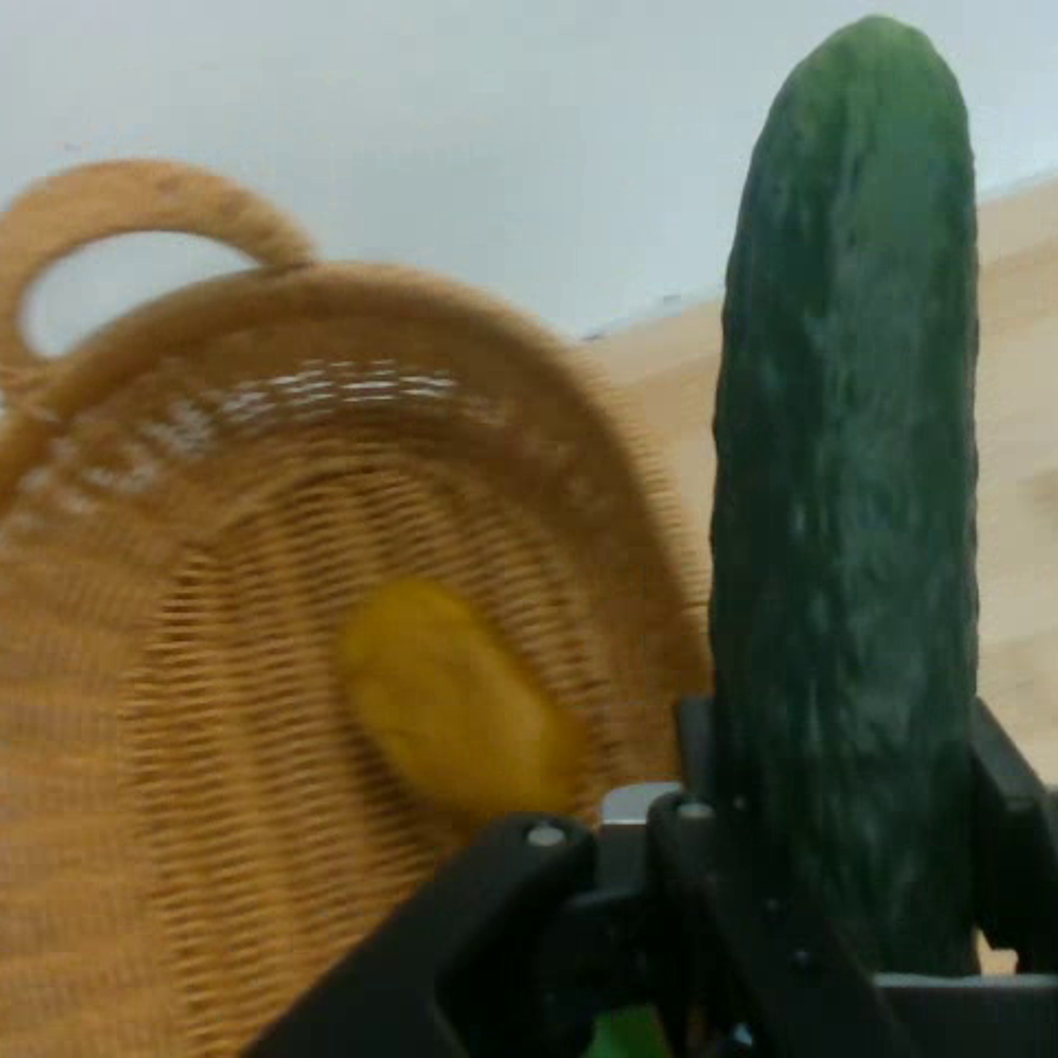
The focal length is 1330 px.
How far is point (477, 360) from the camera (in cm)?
42.9
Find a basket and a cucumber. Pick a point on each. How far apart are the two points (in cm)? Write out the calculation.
Basket: at (150, 728), depth ≈ 44.7 cm
Cucumber: at (849, 486), depth ≈ 14.6 cm
Gap in the image plane ≈ 19.4 cm
Depth gap = 44.7 - 14.6 = 30.1 cm
Straight-line distance = √(gap in the image plane² + depth gap²) = √(19.4² + 30.1²) = 35.8 cm
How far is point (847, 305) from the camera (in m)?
0.15
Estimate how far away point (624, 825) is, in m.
0.15
